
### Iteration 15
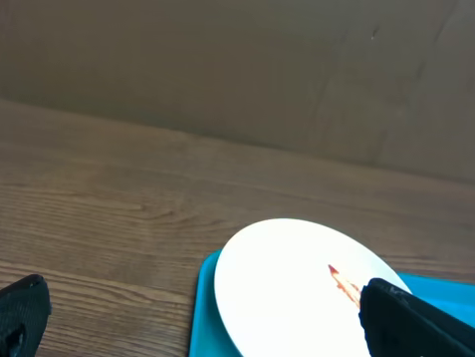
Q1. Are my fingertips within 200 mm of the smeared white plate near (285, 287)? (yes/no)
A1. no


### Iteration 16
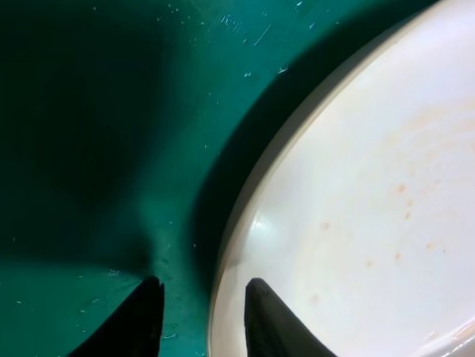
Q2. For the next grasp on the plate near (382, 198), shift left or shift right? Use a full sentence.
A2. Aligning the TCP with the plate near (382, 198) requires a shift to the right.

